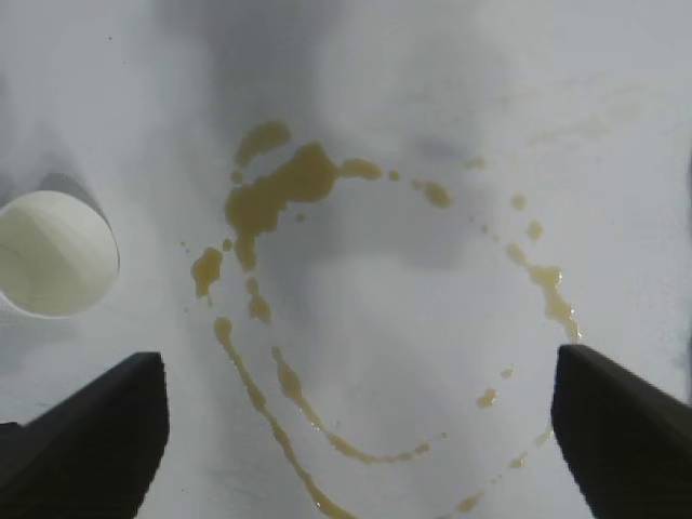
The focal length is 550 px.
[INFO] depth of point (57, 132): 0.329 m
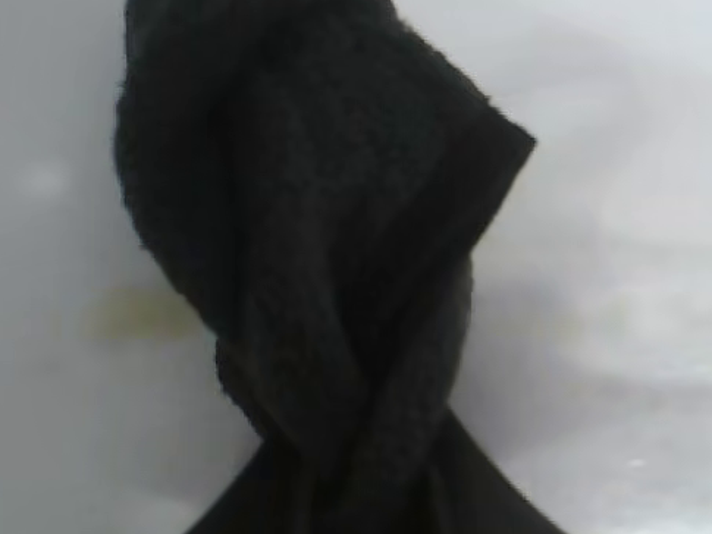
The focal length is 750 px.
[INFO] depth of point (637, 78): 0.124 m
